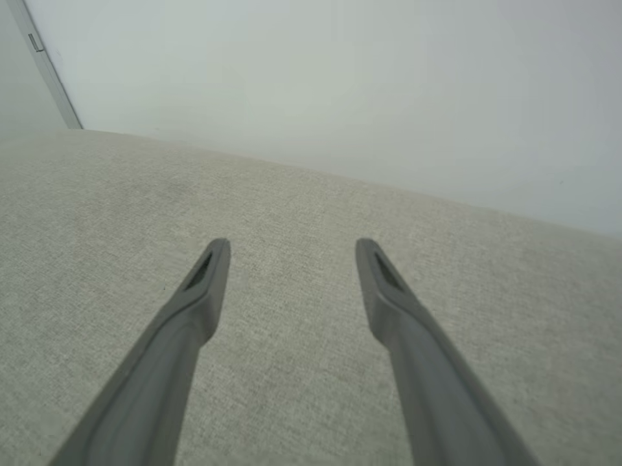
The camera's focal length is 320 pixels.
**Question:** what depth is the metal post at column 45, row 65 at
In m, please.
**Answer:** 0.630 metres

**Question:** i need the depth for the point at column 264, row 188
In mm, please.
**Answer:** 312 millimetres

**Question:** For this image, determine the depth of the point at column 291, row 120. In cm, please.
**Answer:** 49.7 centimetres

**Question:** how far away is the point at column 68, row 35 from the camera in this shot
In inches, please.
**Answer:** 22.9 inches

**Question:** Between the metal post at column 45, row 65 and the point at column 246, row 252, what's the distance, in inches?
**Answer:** 30.2 inches

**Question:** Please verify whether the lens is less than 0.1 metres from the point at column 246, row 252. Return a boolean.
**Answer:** false

